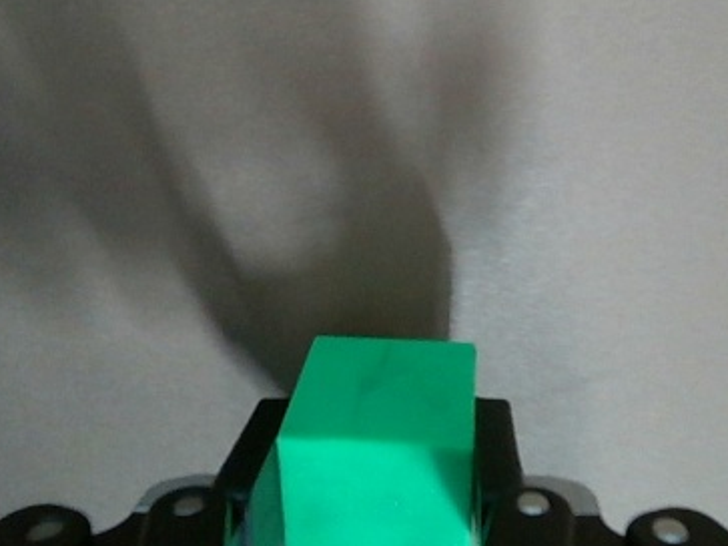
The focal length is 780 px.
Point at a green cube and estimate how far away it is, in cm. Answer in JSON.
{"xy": [378, 426], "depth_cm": 13.0}
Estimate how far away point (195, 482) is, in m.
0.125
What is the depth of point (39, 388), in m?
0.173
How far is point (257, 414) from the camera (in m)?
0.151
